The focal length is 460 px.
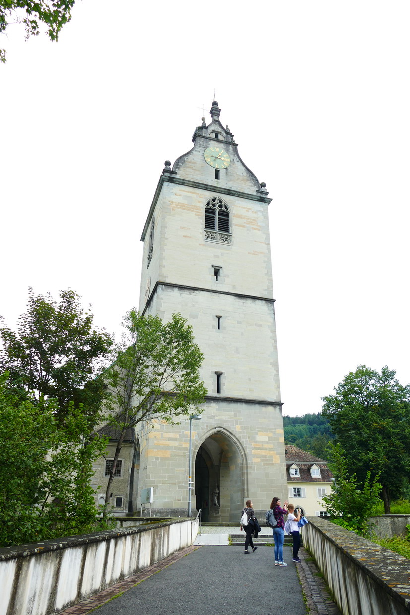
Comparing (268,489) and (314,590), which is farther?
(268,489)

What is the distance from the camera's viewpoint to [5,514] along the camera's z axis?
20.5 ft

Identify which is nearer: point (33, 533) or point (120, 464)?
point (33, 533)

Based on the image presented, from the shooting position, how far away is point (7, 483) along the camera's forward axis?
6770 mm

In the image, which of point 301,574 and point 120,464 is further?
point 120,464

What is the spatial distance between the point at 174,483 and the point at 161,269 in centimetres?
1131

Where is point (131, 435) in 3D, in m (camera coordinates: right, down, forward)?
(-4.43, 7.72, 27.92)

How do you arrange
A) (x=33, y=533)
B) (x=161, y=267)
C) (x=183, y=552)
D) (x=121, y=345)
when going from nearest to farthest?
(x=33, y=533)
(x=183, y=552)
(x=121, y=345)
(x=161, y=267)

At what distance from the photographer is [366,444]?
3189 centimetres

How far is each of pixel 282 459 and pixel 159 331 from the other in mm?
10086

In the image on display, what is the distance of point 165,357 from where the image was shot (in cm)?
1811

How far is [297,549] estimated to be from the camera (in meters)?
10.6

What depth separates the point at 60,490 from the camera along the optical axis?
7223 millimetres

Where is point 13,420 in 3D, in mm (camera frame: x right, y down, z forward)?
(-3144, 1851, 7582)

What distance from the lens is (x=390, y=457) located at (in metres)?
31.1

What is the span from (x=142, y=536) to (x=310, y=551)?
530 cm

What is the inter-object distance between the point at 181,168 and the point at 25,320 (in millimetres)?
14682

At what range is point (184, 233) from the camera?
90.2ft

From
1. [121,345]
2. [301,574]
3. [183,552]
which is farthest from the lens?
[121,345]

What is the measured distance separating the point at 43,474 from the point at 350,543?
5.29 metres

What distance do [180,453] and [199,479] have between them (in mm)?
6884

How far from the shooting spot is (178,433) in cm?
2208

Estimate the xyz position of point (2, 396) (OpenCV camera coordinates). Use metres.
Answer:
(-3.85, 1.70, 8.77)
